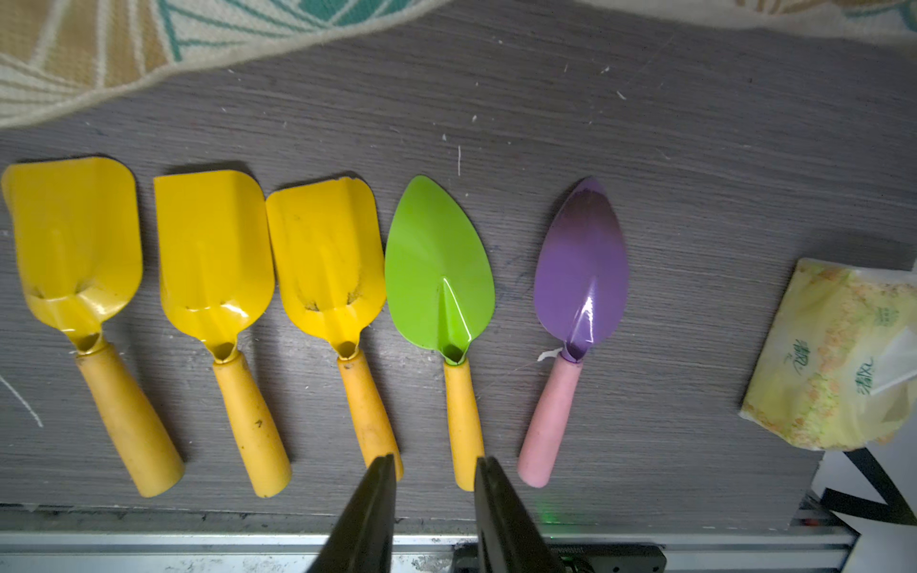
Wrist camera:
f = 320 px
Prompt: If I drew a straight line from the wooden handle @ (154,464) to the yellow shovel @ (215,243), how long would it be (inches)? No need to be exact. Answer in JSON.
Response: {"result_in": 6}

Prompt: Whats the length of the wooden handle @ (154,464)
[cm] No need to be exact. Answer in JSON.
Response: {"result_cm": 10}

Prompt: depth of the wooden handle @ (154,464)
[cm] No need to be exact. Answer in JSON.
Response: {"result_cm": 21}

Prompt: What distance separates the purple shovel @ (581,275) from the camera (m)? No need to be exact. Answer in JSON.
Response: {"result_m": 0.19}

